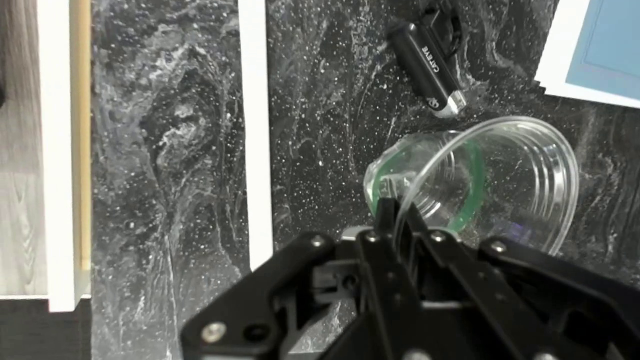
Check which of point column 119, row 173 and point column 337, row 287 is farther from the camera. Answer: point column 119, row 173
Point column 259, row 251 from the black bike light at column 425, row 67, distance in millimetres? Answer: 201
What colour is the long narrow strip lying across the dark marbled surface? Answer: The strip is white.
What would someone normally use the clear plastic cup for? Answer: It is normally used for holding a drink.
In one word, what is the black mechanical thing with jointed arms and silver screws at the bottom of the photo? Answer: Gripper
